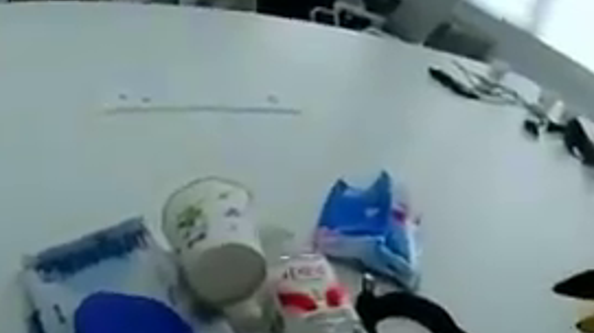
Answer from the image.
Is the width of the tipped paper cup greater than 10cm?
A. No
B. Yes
A.
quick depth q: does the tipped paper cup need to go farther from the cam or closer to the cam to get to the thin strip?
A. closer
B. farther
B.
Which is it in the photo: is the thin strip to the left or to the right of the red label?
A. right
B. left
B.
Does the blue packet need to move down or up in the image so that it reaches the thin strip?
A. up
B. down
A.
